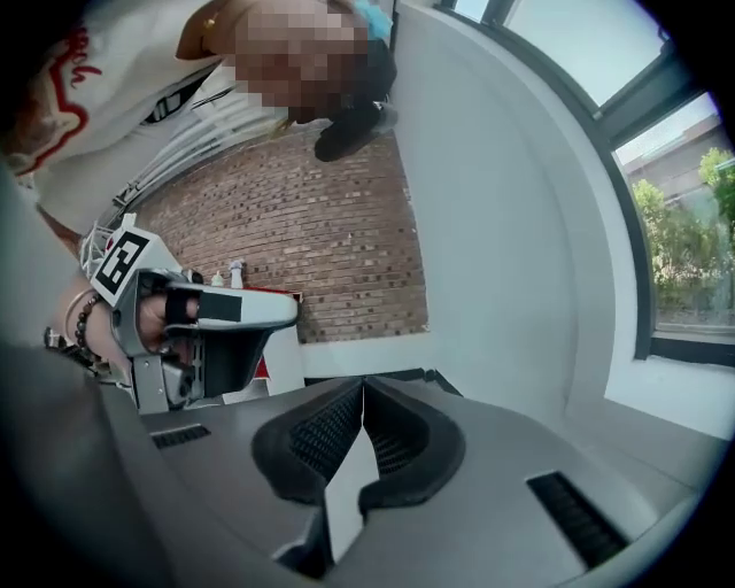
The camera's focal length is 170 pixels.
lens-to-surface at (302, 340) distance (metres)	1.25
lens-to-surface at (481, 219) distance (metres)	0.54
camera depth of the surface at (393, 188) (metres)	1.31
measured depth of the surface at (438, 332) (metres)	1.09
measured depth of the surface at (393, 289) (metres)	1.27
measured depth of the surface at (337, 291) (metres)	1.27
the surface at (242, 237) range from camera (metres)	1.28
